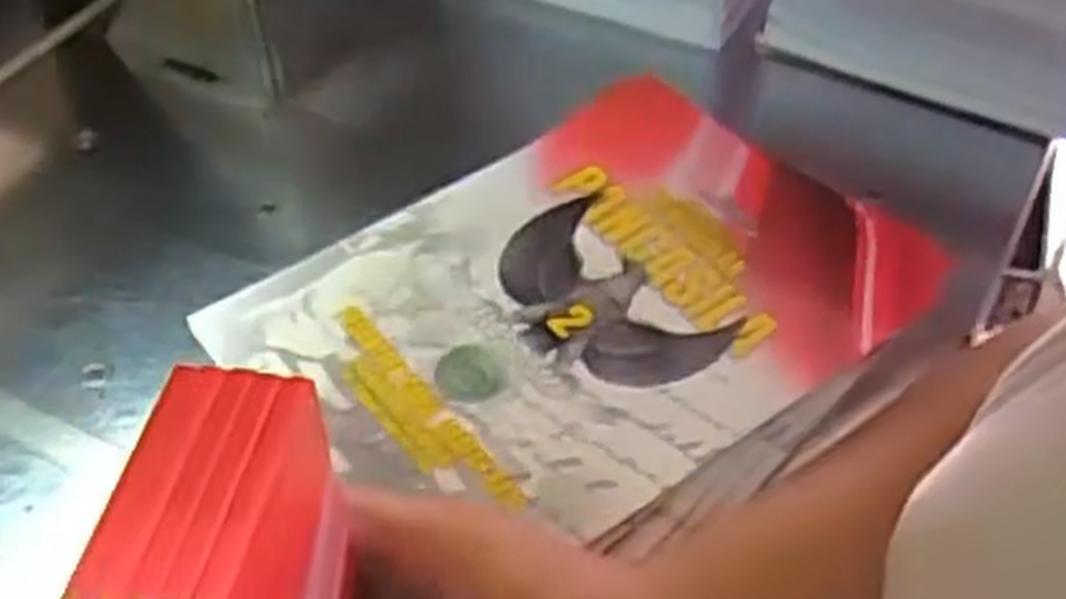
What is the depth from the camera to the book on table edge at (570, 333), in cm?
62.1
